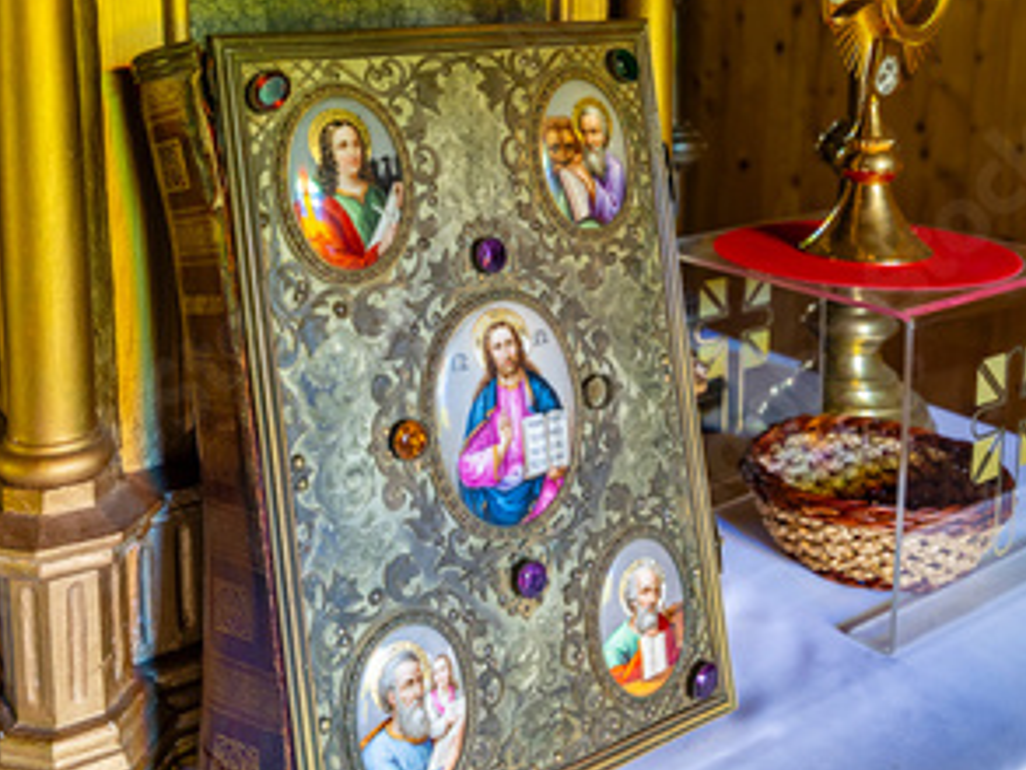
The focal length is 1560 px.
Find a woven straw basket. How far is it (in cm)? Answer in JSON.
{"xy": [859, 502], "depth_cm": 88.6}
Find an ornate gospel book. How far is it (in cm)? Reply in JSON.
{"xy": [432, 439], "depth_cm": 70.1}
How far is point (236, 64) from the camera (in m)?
0.67
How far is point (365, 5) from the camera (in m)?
0.77
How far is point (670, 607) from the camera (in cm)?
75.7
